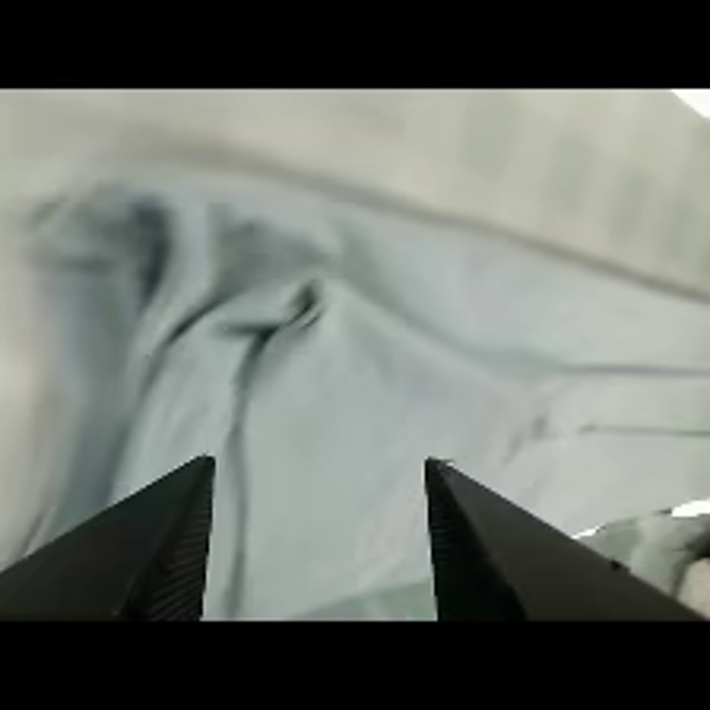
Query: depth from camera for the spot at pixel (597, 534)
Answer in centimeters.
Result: 57.6 centimeters.
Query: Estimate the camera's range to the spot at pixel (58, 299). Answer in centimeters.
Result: 23.0 centimeters.
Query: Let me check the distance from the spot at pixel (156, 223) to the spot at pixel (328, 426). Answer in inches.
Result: 5.1 inches.
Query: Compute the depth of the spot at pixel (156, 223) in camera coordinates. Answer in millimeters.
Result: 244 millimeters.
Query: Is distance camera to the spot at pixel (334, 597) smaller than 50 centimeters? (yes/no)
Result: Yes.
